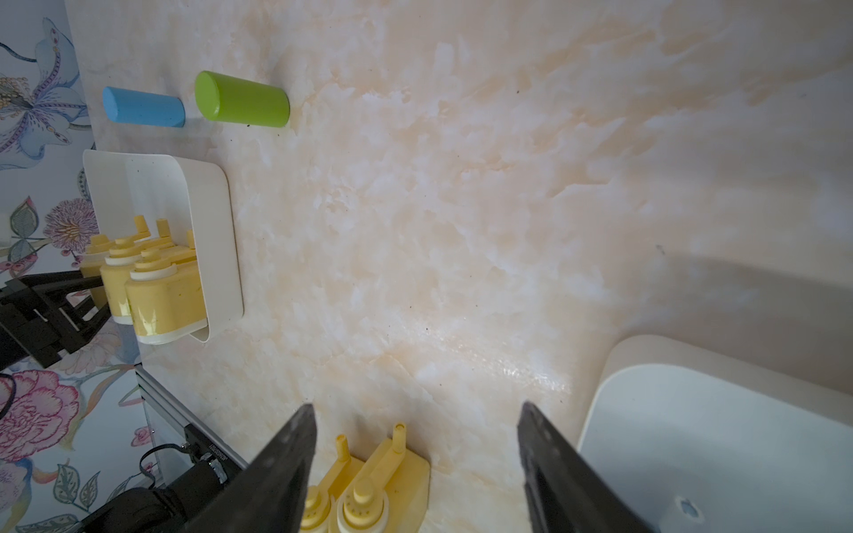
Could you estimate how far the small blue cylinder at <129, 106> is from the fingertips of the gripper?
38.2 centimeters

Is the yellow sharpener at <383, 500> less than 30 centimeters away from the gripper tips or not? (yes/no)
Yes

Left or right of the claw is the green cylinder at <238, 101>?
Left

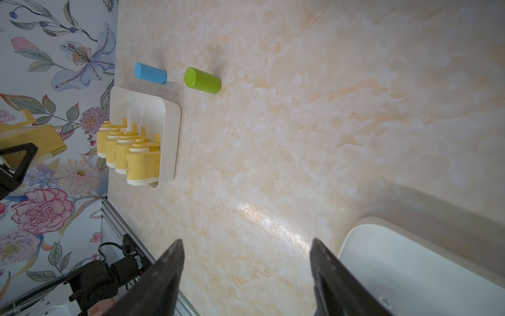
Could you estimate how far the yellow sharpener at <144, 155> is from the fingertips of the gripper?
32.8 centimeters

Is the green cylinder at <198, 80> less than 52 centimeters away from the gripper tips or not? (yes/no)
Yes

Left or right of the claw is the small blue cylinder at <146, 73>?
Left

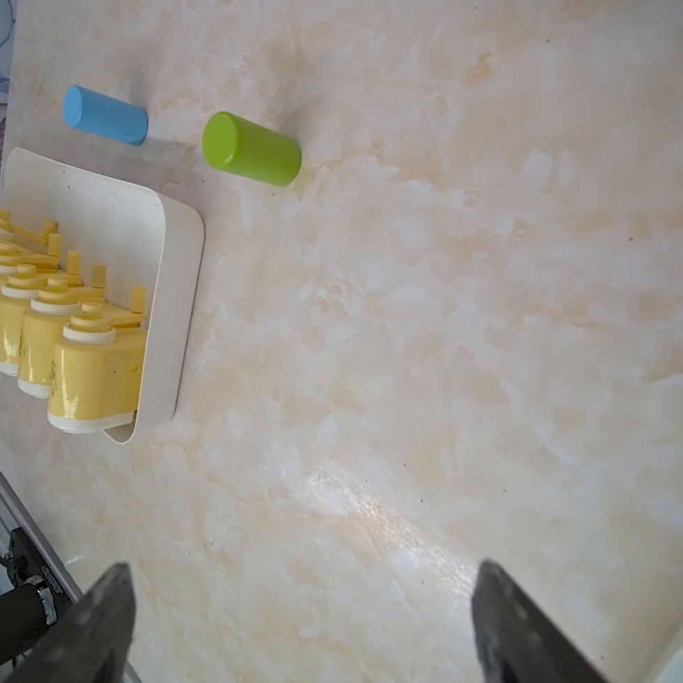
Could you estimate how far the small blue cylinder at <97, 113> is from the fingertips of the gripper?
36.8 centimeters

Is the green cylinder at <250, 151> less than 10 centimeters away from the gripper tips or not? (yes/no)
No

